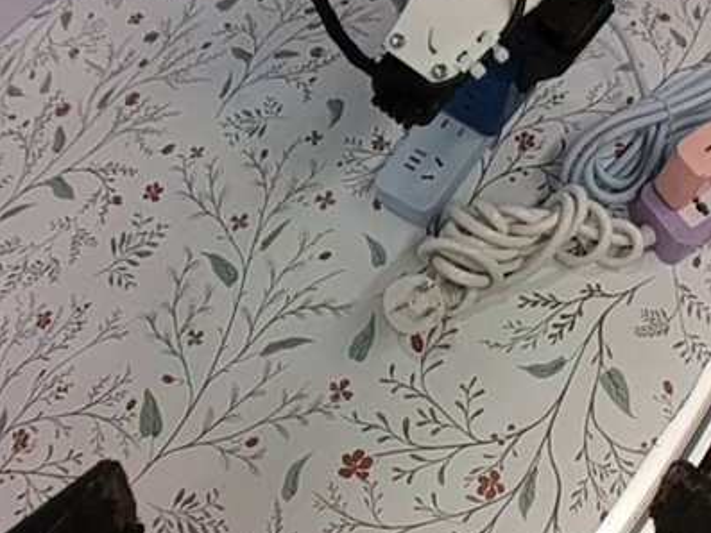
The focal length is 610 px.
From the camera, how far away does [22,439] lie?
1.247 feet

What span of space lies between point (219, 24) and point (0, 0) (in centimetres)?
26.8

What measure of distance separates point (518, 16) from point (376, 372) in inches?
8.57

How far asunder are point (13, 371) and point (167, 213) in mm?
168

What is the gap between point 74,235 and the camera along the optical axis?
442 mm

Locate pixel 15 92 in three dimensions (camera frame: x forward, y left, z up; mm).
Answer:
(524, 339, 162)

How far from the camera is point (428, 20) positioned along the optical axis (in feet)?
0.87

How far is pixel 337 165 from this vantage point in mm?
430

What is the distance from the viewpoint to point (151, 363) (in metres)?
0.39

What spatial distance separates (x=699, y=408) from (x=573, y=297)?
0.11 metres

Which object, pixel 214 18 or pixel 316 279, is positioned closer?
pixel 316 279

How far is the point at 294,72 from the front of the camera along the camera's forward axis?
0.47 m

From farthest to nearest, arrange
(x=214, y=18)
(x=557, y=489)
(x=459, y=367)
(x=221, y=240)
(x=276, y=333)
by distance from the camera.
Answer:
(x=214, y=18)
(x=221, y=240)
(x=276, y=333)
(x=459, y=367)
(x=557, y=489)

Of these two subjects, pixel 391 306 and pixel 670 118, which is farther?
pixel 670 118

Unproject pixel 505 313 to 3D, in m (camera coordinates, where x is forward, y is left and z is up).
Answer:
(0.368, -0.092, -0.030)

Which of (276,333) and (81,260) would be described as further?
(81,260)

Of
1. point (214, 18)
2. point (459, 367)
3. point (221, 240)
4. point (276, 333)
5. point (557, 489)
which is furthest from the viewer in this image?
point (214, 18)

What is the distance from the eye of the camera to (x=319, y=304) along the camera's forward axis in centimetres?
38.9

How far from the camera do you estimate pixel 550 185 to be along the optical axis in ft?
1.30

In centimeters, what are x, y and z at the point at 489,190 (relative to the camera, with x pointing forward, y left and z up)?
(40.3, -9.0, 5.1)

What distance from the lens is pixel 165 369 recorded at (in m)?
0.39

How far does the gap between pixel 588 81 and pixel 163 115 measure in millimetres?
341

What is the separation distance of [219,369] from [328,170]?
0.516ft
